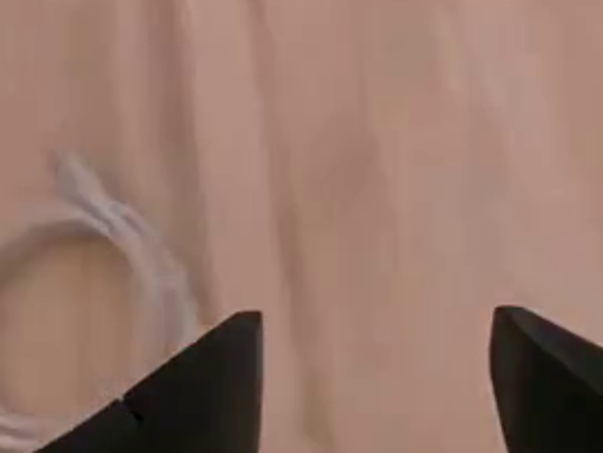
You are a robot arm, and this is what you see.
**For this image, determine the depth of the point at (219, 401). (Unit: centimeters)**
7.5 centimeters.

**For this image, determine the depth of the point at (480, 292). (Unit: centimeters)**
33.5 centimeters.

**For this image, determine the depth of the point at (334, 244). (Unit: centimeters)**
35.8 centimeters.

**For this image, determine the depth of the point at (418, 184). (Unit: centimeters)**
36.0 centimeters.

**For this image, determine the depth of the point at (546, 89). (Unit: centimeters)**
36.3 centimeters.

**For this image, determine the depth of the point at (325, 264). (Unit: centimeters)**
35.6 centimeters.

